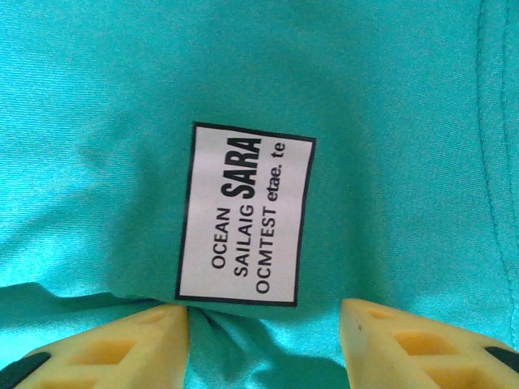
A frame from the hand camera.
Operator: Cropping away the half of the image without the part of the teal cloth near 402,88, which half would be kept, right or left?
Robot: right
Operator: If you had to point to where the teal cloth near 402,88 isn't, would you point left or right of centre?
Robot: left
